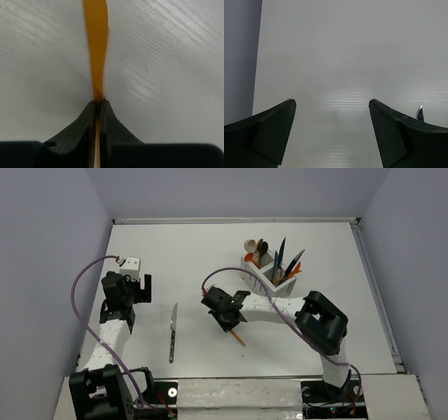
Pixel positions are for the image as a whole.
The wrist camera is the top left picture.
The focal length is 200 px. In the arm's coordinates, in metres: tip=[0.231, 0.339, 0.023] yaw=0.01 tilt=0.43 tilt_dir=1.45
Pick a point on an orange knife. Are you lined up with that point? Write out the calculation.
Orange knife: pixel (93, 32)
Going straight down, the gripper lands at: (99, 104)
Offset right in the picture ≈ -0.001 m
Offset up in the picture ≈ 0.055 m
Picture right, in the arm's axes = (cos(yaw), sin(yaw)) = (cos(0.01), sin(0.01)) = (1.000, 0.010)
Picture up, in the arm's axes = (-sin(yaw), cos(yaw)) = (-0.010, 1.000)
Move = offset right · picture right + offset up · picture up = -0.001 · (1.000, 0.010) + 0.055 · (-0.010, 1.000) = (-0.002, 0.055) m
New position = tip + move = (0.231, 0.339) + (-0.002, 0.055) = (0.229, 0.394) m
Distance to move = √((-0.002)² + 0.055²) = 0.055 m
Lined up (within 0.02 m)? 0.055 ≥ 0.02, so no
